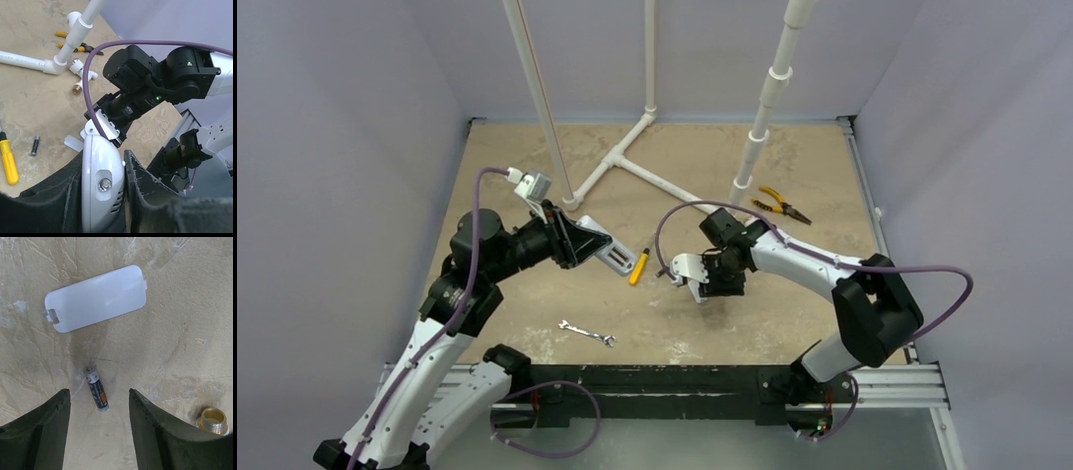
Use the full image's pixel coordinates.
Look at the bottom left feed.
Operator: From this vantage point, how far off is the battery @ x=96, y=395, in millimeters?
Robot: about 164 mm
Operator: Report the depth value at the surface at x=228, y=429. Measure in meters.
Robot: about 0.228 m
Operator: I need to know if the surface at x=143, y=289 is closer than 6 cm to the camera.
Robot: no
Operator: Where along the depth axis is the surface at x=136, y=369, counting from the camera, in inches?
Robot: about 6.6 in
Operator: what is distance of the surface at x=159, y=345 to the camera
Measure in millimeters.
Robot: about 158 mm
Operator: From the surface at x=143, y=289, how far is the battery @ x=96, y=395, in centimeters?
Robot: about 8.5 cm
